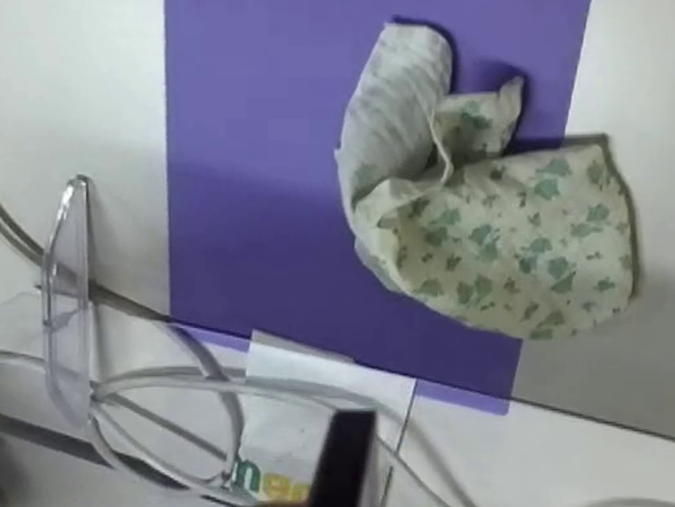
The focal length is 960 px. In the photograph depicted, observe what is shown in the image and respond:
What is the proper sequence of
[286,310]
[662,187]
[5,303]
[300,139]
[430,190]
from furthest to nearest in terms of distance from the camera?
[5,303], [286,310], [300,139], [662,187], [430,190]

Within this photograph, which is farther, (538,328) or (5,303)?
(5,303)

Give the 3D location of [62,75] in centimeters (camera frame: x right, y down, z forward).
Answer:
(-17.8, -11.5, 67.5)

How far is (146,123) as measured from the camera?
0.667 m

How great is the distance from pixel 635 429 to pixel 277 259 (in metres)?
0.274

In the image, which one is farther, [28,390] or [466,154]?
[28,390]

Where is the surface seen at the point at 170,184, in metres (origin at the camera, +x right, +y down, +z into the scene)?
(-0.111, -0.045, 0.681)

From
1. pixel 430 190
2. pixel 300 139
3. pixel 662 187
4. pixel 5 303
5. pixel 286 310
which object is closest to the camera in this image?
pixel 430 190

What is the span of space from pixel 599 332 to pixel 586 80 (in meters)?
0.166

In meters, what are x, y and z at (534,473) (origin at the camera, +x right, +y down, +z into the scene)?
(0.144, 0.160, 0.677)

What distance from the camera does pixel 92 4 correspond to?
646 mm

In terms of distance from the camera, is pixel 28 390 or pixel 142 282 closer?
pixel 142 282

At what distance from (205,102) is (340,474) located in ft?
1.755

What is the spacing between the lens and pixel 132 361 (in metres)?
0.757

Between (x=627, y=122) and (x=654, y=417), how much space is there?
0.206 m

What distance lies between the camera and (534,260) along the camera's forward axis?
57.8cm

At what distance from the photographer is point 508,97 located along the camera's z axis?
1.814 feet

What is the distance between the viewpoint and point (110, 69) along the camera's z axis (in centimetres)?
66.0

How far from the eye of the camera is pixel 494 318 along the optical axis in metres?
0.577

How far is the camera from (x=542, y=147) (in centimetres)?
58.0

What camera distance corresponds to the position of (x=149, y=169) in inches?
26.79

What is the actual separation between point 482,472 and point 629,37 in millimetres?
329

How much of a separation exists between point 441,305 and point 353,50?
0.166m
